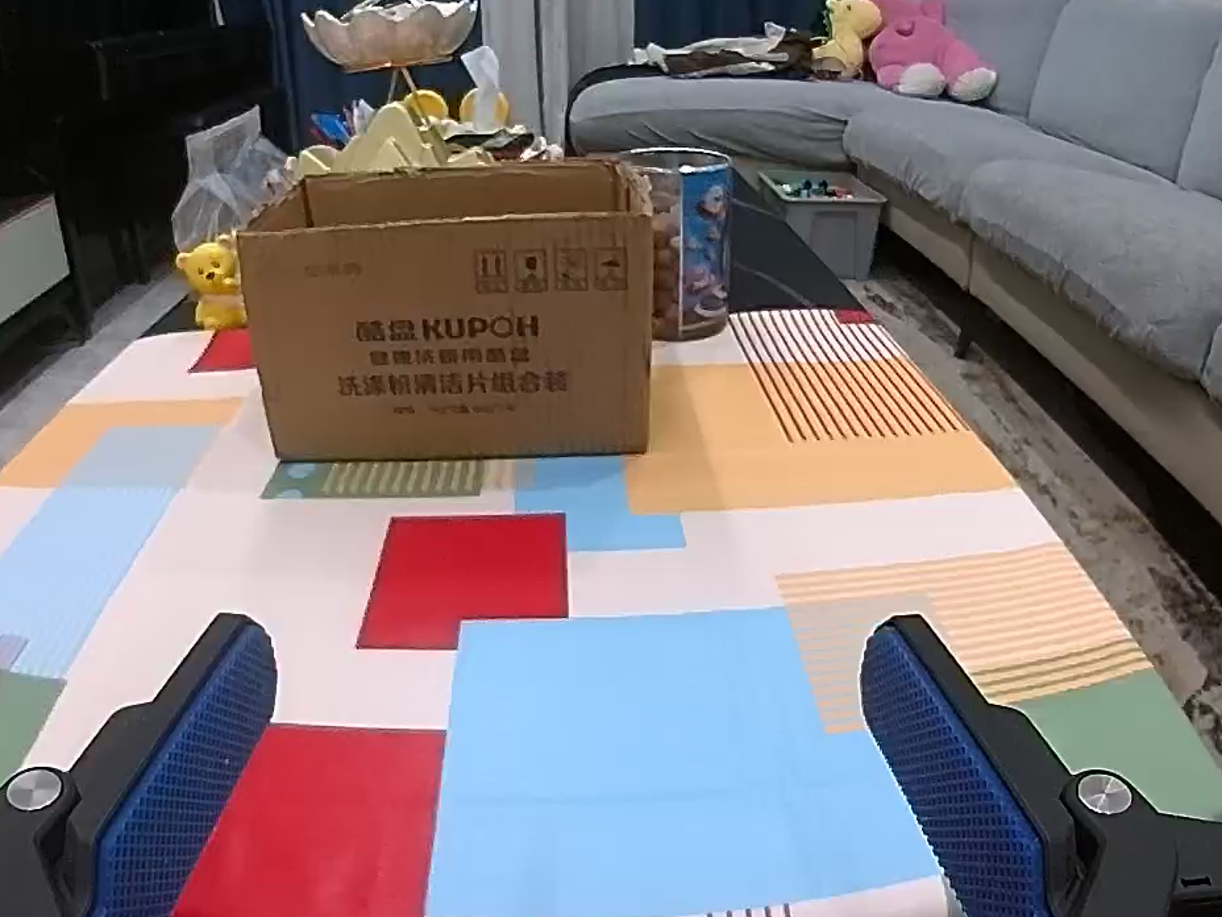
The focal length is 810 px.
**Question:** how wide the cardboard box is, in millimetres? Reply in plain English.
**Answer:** 229 mm, roughly.

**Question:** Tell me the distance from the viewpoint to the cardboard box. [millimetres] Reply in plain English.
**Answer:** Maybe 446 mm.

